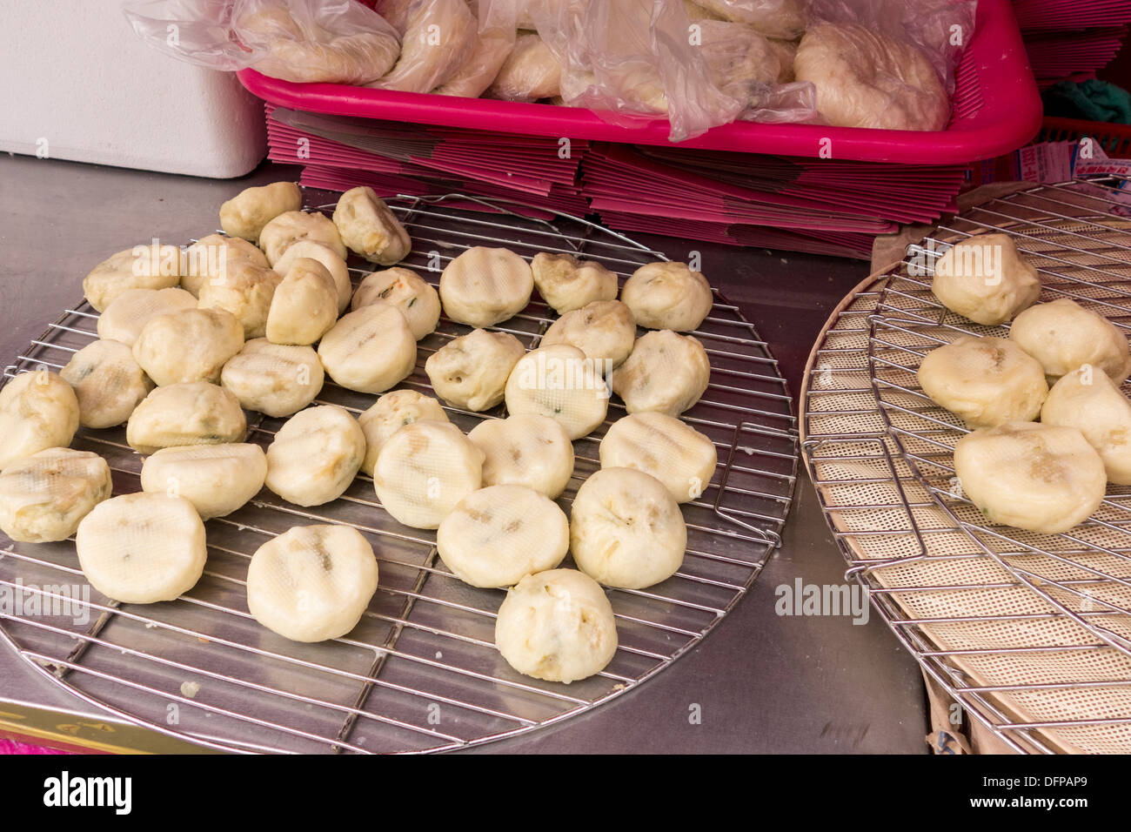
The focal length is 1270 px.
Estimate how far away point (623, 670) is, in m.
0.70
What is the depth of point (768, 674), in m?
0.71
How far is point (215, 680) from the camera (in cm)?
69.3
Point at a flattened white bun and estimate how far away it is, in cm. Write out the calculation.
Position in the image: (1030, 475)
Endpoints: (954, 459), (1104, 490)
Size in the image = √((1104 - 954)² + (490 - 459)²) = 153 px
Real size ≈ 8.5 cm
Depth = focal length · real size / size in the image = 1270 · 8.5 / 153 = 70.6 cm
